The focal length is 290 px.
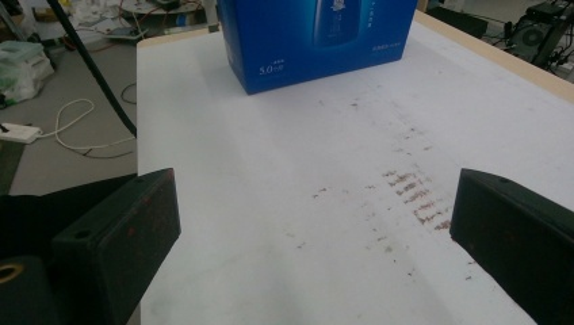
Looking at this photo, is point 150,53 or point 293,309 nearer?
point 293,309

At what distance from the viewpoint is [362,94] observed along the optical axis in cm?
45.8

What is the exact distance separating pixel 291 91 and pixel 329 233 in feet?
0.864

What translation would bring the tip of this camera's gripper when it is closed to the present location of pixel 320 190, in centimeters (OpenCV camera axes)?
(2.9, 2.1, 21.3)

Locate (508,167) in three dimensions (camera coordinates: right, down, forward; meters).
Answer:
(0.257, 0.004, 0.337)

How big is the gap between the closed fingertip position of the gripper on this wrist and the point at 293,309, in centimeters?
16.9

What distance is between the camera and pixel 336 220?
11.74 inches

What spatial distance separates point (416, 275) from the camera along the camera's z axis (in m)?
0.253

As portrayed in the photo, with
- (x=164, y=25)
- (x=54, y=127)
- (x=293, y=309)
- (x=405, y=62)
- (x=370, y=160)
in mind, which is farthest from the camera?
(x=164, y=25)

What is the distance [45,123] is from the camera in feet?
4.916

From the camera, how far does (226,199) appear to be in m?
0.326

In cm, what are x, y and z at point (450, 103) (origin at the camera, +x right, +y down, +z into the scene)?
(23.9, -8.7, 42.6)

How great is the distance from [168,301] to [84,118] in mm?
1612

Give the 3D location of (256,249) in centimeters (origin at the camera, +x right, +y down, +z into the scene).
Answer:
(-2.8, 8.2, 28.1)

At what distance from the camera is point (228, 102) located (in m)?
0.462

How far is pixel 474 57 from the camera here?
1.682ft

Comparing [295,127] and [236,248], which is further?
[295,127]

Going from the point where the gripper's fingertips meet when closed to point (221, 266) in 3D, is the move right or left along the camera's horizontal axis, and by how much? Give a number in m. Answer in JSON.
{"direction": "left", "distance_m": 0.069}

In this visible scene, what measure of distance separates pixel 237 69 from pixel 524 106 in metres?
0.429

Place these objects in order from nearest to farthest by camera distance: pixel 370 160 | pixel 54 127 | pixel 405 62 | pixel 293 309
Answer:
pixel 293 309, pixel 370 160, pixel 405 62, pixel 54 127

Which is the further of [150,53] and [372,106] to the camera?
[150,53]

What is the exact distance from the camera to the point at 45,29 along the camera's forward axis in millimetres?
2516

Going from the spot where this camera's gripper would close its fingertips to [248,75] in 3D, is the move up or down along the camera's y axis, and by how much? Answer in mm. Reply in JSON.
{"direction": "up", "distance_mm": 143}

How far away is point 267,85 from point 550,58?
6.920 feet

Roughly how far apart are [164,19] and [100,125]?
4.327 feet

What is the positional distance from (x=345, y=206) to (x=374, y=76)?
27.7 cm

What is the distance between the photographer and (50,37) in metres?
2.400
